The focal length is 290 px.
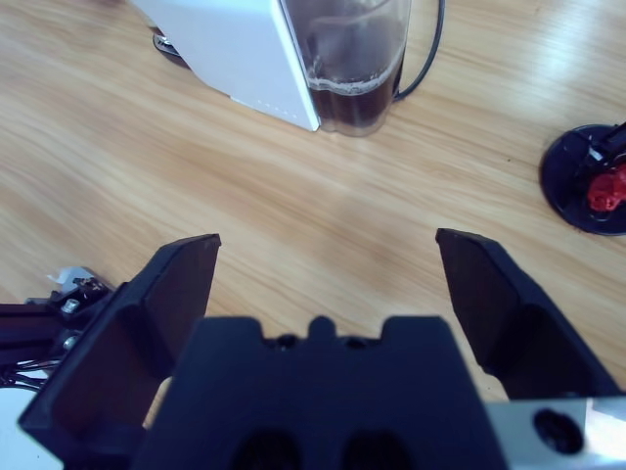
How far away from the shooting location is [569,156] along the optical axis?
27.2 centimetres

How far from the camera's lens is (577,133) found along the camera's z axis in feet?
0.90

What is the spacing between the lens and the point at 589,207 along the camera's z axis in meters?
0.26

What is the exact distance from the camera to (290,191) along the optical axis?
326 millimetres

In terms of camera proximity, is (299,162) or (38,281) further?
(38,281)

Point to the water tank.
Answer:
(357, 64)

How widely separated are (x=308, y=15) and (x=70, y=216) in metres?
0.38

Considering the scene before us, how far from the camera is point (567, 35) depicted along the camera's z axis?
303mm

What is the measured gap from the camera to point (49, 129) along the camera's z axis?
16.15 inches

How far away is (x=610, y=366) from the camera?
0.24m

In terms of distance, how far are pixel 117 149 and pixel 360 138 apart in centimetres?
31.6

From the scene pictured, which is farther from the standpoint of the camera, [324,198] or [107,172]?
[107,172]

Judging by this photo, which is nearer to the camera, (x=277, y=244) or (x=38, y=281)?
(x=277, y=244)

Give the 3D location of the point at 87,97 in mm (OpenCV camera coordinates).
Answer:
(-335, -217, 408)

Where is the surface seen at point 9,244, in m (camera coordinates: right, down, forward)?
(-0.428, -0.006, 0.385)

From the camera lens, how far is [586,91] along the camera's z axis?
0.29m

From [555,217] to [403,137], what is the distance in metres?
0.17

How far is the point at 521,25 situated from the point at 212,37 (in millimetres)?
331
